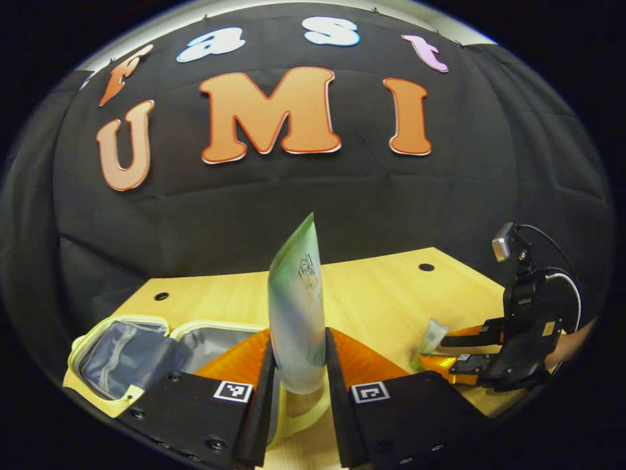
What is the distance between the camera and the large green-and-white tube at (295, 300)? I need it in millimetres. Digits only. 102
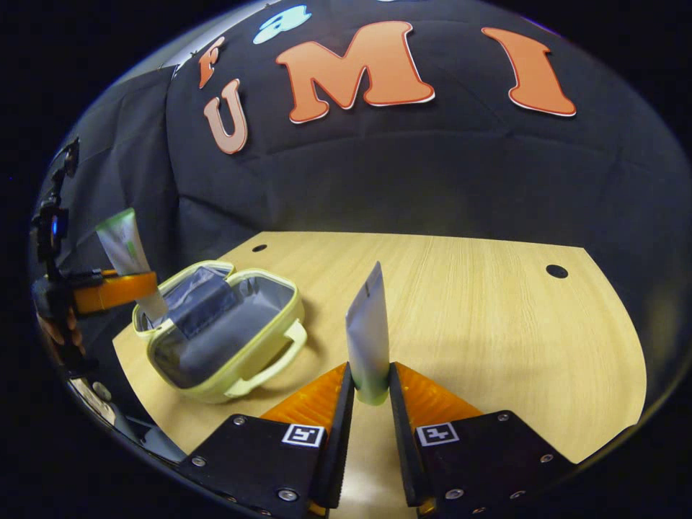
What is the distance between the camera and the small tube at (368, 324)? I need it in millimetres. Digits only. 110
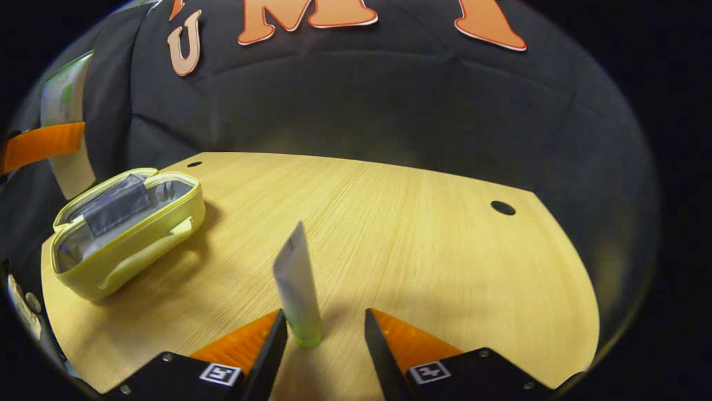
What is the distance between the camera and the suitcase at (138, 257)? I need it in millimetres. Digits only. 155
